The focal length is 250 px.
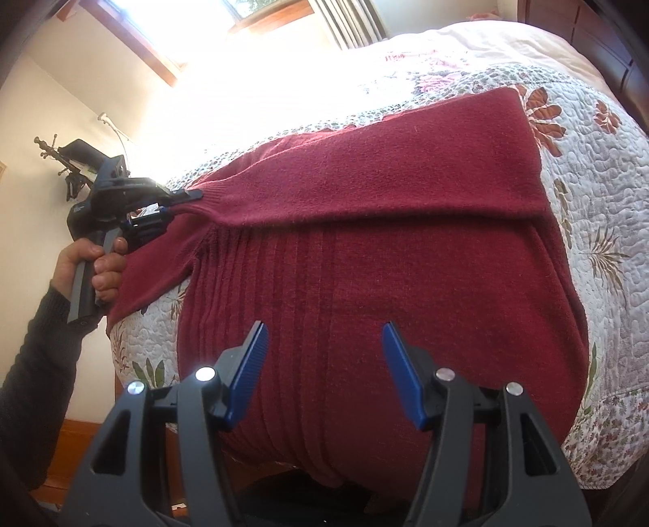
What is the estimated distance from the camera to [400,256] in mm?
186

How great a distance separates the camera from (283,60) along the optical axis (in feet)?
4.19

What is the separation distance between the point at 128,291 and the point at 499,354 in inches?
22.16

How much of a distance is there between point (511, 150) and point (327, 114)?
26.02 inches

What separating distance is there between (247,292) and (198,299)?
10.4 cm

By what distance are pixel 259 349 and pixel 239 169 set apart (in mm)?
335

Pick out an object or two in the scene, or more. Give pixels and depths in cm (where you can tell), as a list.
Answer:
- sleeve [365, 178]: 22.3 cm
- quilted bedspread [600, 203]
- dark red sweater [365, 284]: 18.8 cm

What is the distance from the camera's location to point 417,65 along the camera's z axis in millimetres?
601

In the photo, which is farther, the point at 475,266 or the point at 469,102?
the point at 469,102

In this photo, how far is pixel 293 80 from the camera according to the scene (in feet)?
3.22

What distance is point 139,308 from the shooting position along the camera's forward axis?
0.35 meters

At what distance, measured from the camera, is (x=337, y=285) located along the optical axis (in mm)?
196

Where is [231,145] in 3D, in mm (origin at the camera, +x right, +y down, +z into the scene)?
(-417, -530, 937)

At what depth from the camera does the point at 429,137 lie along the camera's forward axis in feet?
0.70

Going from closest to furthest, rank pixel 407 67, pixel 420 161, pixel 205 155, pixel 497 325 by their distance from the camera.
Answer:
pixel 497 325 < pixel 420 161 < pixel 407 67 < pixel 205 155

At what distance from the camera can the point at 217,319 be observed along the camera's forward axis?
0.26 m

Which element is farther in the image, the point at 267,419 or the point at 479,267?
the point at 267,419

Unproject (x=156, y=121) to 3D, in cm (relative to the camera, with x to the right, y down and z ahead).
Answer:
(-167.3, -143.6, 170.8)
